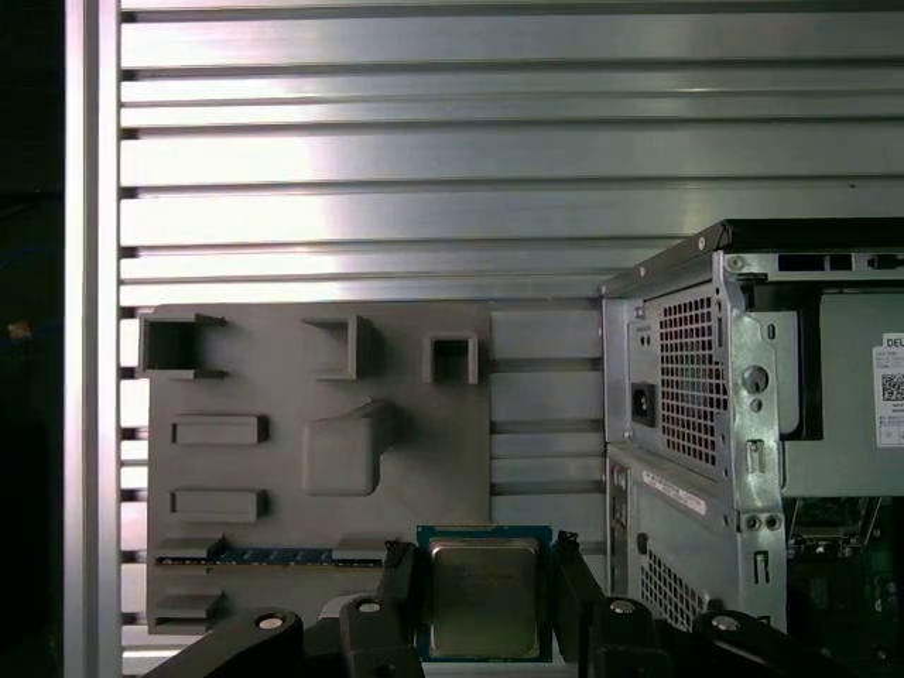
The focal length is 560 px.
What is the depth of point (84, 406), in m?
0.37
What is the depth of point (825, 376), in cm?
20.6
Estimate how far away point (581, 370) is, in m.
0.36
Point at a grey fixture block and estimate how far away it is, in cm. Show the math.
Location: (343, 445)
Edge pixels: (346, 413), (346, 495)
Size in the image = 495 - 413 = 82 px
Real size ≈ 3.2 cm
Depth = focal length * real size / size in the image = 560 * 3.2 / 82 = 21.9 cm
